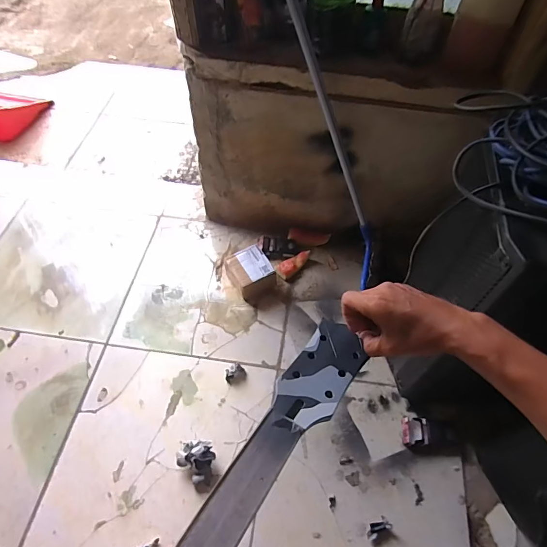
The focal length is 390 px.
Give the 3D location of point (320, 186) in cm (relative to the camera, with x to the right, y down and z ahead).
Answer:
(11.7, -21.4, 95.4)

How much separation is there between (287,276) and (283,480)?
0.468 m

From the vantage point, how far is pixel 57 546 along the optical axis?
684 millimetres

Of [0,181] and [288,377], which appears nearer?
[288,377]

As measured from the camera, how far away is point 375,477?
0.749 metres

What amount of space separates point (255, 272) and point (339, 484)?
1.606 feet

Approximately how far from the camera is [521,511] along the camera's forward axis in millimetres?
679

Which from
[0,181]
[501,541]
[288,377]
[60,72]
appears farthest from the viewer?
[60,72]

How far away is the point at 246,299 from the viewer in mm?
949

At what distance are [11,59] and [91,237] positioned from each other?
1107 mm

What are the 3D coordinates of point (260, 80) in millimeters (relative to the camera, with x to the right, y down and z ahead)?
(-25, -381, 779)

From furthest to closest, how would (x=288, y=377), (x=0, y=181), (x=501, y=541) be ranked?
(x=0, y=181)
(x=501, y=541)
(x=288, y=377)

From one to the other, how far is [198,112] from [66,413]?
0.691 m

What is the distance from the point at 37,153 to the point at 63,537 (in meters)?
1.137

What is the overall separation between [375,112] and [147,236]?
661mm

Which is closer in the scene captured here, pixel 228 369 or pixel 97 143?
pixel 228 369

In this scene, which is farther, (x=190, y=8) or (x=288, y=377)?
(x=190, y=8)

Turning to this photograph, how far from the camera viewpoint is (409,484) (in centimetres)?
73.7

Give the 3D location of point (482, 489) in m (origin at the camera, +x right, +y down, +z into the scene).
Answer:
(0.408, 0.422, 0.724)

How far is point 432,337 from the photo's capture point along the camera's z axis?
0.395 m

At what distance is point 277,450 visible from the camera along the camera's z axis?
1.217 feet

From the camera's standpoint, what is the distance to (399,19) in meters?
0.716

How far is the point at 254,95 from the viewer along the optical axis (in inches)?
31.53
